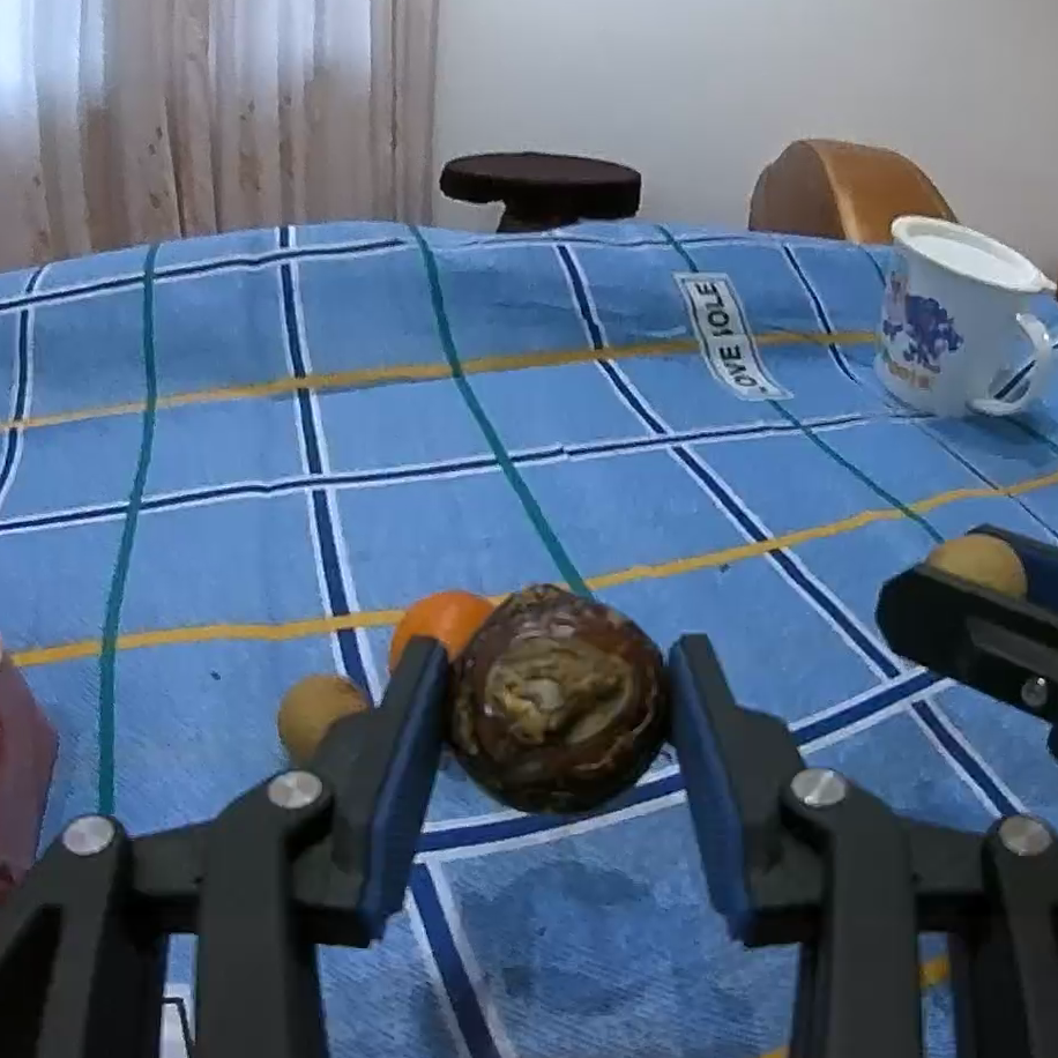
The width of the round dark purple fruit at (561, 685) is 3.5 cm.
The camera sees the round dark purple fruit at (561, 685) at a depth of 10.4 cm.
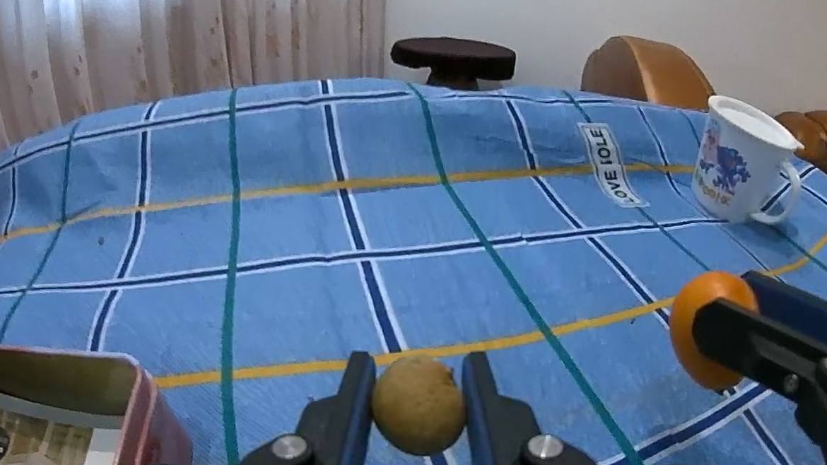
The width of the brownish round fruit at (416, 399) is 2.3 cm.
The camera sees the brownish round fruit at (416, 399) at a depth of 10.2 cm.
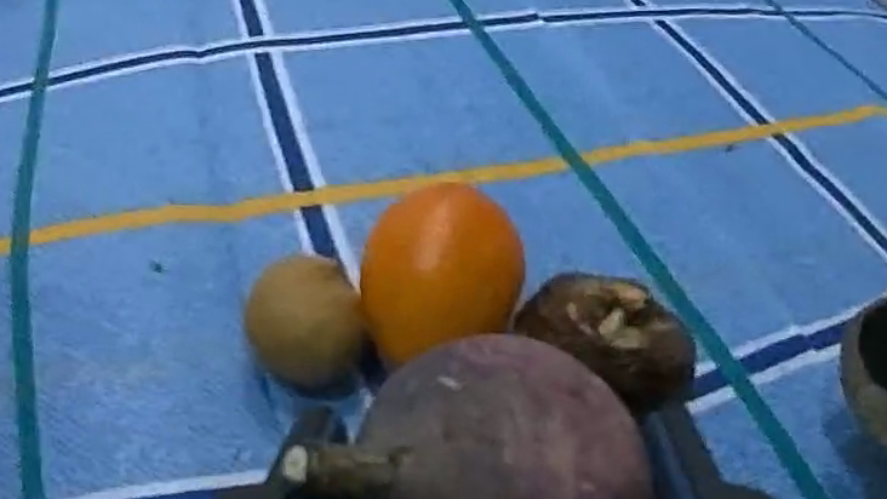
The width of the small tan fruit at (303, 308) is 2.4 cm.
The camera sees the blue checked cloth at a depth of 22.7 cm.
